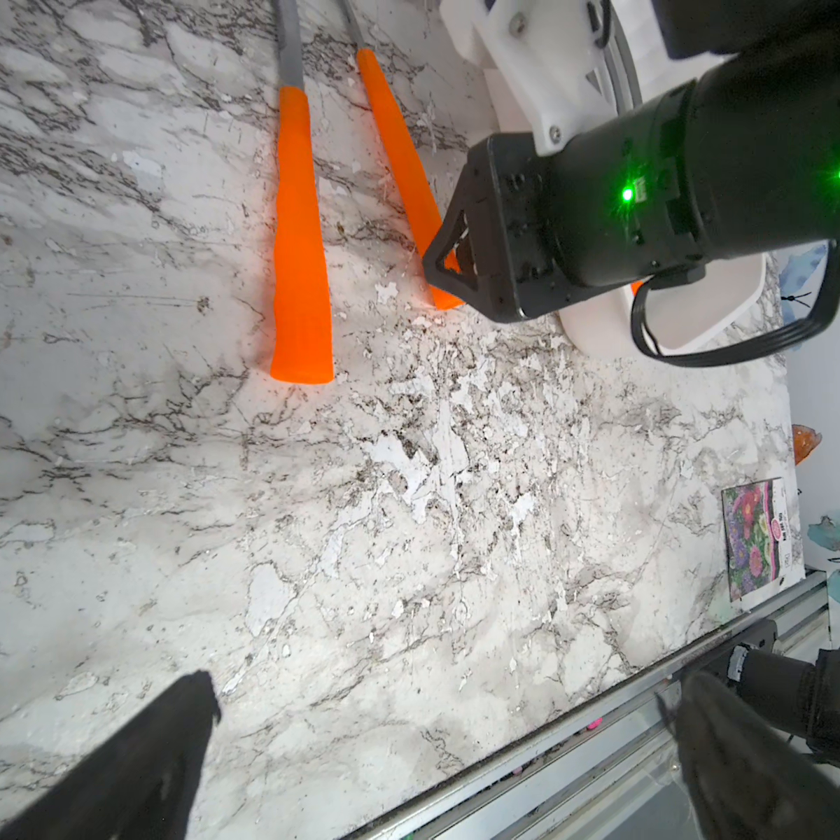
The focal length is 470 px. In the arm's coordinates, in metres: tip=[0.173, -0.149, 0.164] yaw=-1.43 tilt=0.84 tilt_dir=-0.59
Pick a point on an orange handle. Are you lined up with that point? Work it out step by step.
Orange handle: at (301, 362)
Going straight down, the gripper lands at: (235, 578)
Gap right in the picture ≈ 0.021 m
Gap up in the picture ≈ 0.096 m
Picture right, in the arm's axes = (cos(yaw), sin(yaw)) = (cos(-1.43), sin(-1.43)) = (0.140, -0.990)
Picture up, in the arm's axes = (-sin(yaw), cos(yaw)) = (0.990, 0.140)
Move = gap right × picture right + gap up × picture up = 0.021 × (0.140, -0.990) + 0.096 × (0.990, 0.140) = (0.098, -0.007) m
Goal = tip + move = (0.173, -0.149) + (0.098, -0.007) = (0.271, -0.156) m
Distance to move = √(0.098² + (-0.007)²) = 0.098 m
Lined up (within 0.02 m)? 0.098 ≥ 0.02, so no
